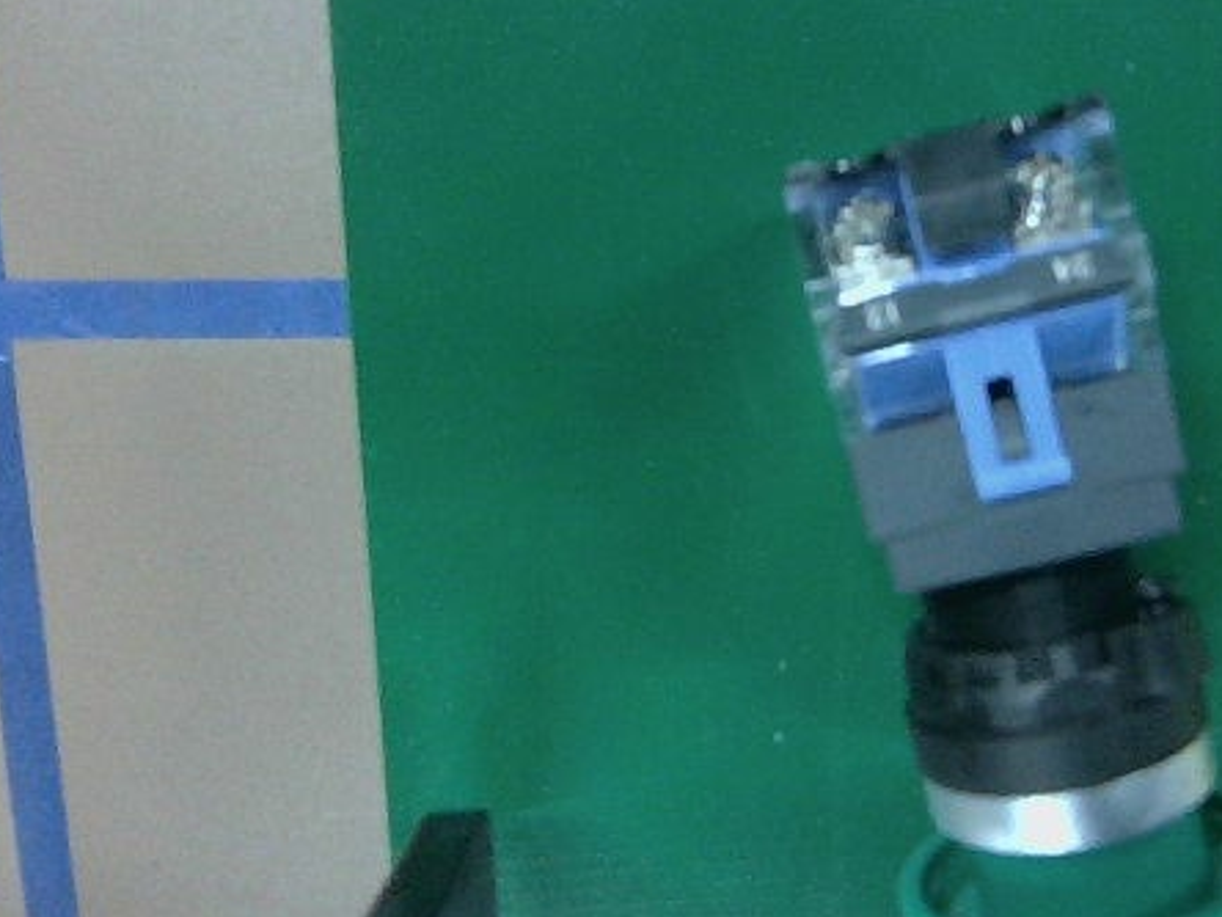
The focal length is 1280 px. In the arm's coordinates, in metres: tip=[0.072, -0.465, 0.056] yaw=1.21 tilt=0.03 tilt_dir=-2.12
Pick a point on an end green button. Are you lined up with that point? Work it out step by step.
End green button: pixel (1005, 425)
Spot straight below the gripper: (873, 832)
Gap right in the image ≈ 0.013 m
Gap up in the image ≈ 0.056 m
Image right, in the arm's axes = (cos(yaw), sin(yaw)) = (cos(1.21), sin(1.21)) = (0.353, 0.936)
Image up, in the arm's axes = (-sin(yaw), cos(yaw)) = (-0.936, 0.353)
Move = gap right × image right + gap up × image up = 0.013 × (0.353, 0.936) + 0.056 × (-0.936, 0.353) = (-0.048, 0.032) m
New position = tip + move = (0.072, -0.465) + (-0.048, 0.032) = (0.024, -0.433) m
Distance to move = √((-0.048)² + 0.032²) = 0.058 m
Lined up (within 0.02 m)? 0.058 ≥ 0.02, so no
